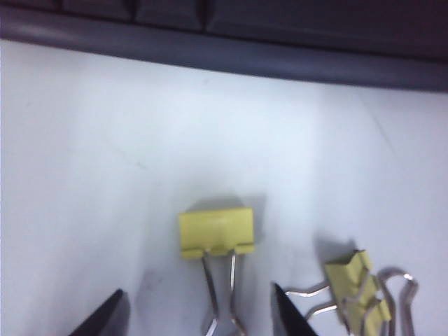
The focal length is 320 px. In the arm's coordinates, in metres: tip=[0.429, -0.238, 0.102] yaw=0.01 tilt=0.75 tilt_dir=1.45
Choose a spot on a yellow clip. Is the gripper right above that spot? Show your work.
Yellow clip: at (216, 232)
Spot straight below the gripper: (197, 289)
Offset right in the image ~ 0.005 m
Offset up in the image ~ 0.019 m
Image right, in the arm's axes = (cos(yaw), sin(yaw)) = (cos(0.01), sin(0.01)) = (1.000, 0.010)
Image up, in the arm's axes = (-sin(yaw), cos(yaw)) = (-0.010, 1.000)
Move = offset right * image right + offset up * image up = 0.005 * (1.000, 0.010) + 0.019 * (-0.010, 1.000) = (0.005, 0.019) m
New position = tip + move = (0.429, -0.238) + (0.005, 0.019) = (0.434, -0.219) m
Length of the move = sqrt(0.005**2 + 0.019**2) = 0.01965 m
Lined up (within 0.02 m)? 0.01965 < 0.02, so yes
